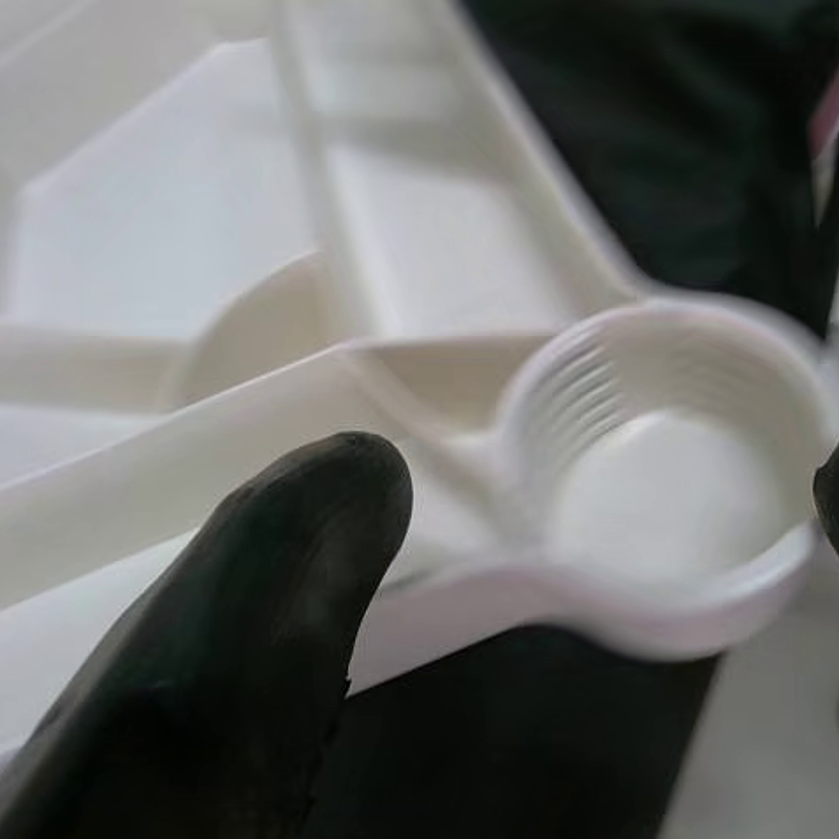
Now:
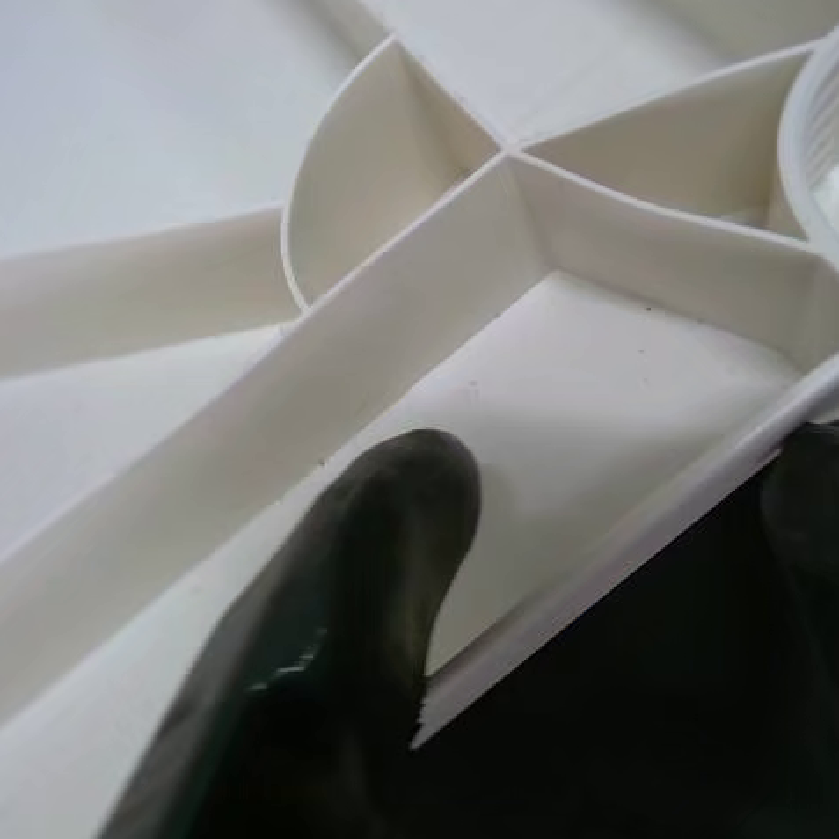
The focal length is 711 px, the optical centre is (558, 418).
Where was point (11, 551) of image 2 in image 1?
out of view
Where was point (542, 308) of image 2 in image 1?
hidden
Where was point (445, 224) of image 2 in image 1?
[278, 380]
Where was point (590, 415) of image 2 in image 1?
hidden
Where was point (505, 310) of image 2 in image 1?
hidden
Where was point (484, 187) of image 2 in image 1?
[312, 359]
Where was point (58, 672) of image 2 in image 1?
out of view
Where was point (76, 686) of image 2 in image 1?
out of view
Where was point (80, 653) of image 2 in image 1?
out of view
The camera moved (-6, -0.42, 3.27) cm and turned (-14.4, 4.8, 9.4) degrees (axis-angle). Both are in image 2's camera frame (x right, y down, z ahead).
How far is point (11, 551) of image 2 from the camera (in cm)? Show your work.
Same point in image 1: out of view, so can't triangulate
Estimated depth ≈ 11.0 cm
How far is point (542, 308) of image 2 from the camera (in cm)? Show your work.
Same point in image 1: hidden, so can't triangulate
Estimated depth ≈ 13.2 cm
